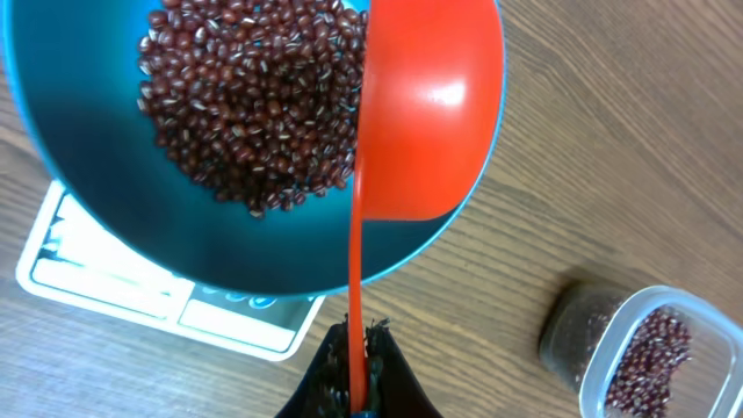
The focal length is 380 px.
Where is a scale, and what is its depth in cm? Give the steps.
Pixel: (81, 271)
Endpoints: (31, 231), (297, 348)
Apparent size = √((297 - 31)² + (348 - 231)²) = 291 px
Physical size ≈ 15.3 cm
Depth = focal length × physical size / apparent size = 380 × 15.3 / 291 = 20.0 cm
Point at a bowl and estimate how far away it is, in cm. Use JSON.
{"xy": [276, 257], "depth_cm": 17.0}
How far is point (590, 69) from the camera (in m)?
0.296
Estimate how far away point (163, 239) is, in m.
0.137
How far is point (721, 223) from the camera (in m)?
0.373
